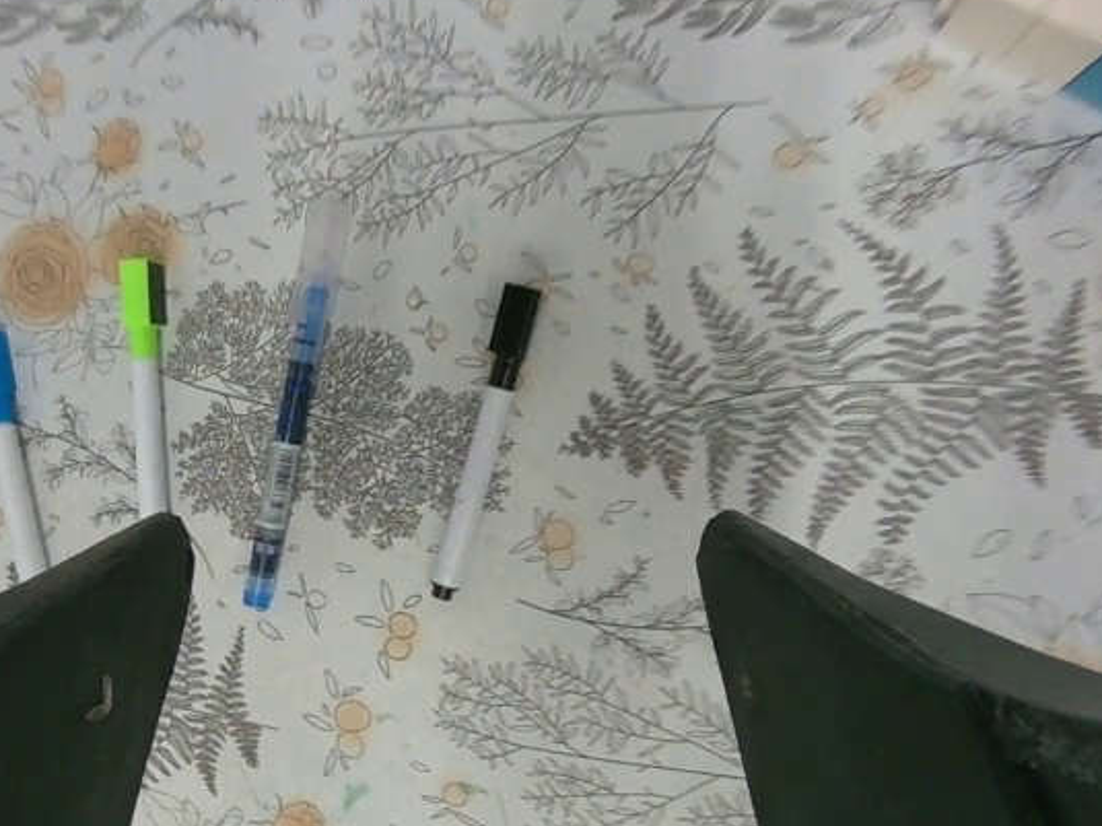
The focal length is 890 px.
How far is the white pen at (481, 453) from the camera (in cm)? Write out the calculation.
True size ≈ 10.4 cm
Opposite edges: (445, 601), (523, 287)
Apparent size = sqrt((523 - 445)^2 + (601 - 287)^2) = 324 px
Depth = focal length * true size / apparent size = 890 * 10.4 / 324 = 28.6 cm
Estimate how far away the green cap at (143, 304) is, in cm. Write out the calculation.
True size ≈ 3.4 cm
Opposite edges: (143, 260), (143, 357)
Apparent size = 357 - 260 = 97 px
Depth = focal length * true size / apparent size = 890 * 3.4 / 97 = 31.2 cm
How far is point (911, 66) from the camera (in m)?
0.269
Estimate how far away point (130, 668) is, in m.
0.122
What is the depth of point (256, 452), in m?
0.313
